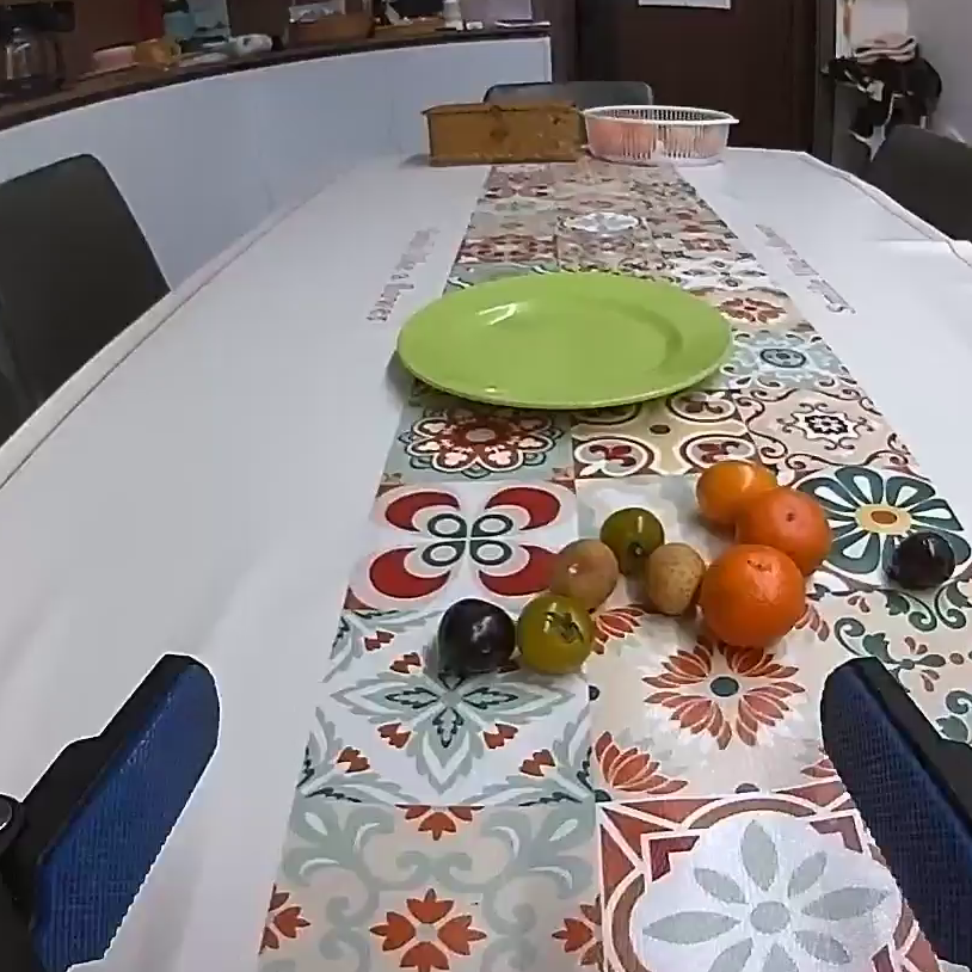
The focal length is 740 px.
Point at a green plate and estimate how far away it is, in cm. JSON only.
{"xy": [530, 339], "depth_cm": 49.8}
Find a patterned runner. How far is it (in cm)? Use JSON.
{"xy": [590, 933], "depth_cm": 17.3}
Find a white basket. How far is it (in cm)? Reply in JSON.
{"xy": [631, 135], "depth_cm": 109.2}
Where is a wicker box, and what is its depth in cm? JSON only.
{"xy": [465, 135], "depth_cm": 112.8}
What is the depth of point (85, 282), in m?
1.017
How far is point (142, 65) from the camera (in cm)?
166.6
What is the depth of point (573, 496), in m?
0.352
